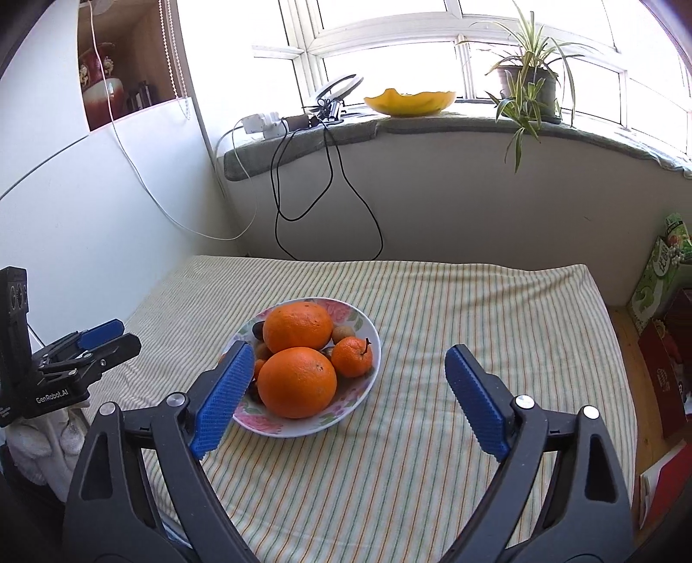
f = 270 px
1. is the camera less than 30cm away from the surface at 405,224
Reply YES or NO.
NO.
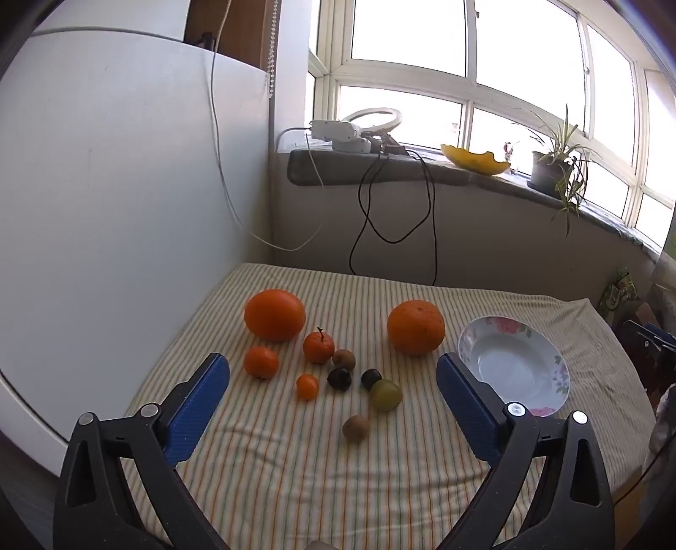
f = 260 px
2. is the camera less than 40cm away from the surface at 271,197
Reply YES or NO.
NO.
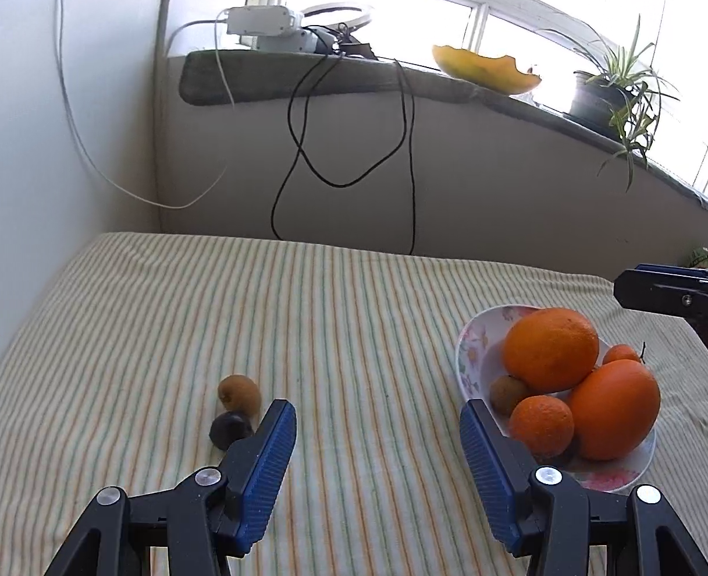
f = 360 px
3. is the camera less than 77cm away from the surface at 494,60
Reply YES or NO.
YES.
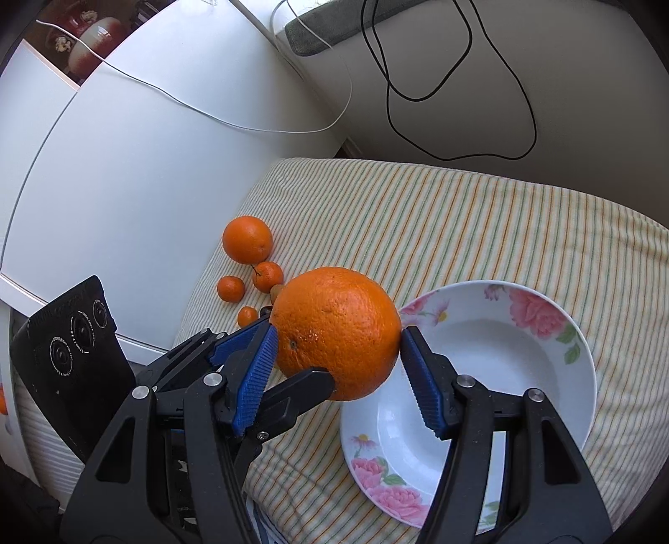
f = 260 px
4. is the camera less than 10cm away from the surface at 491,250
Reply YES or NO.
NO.
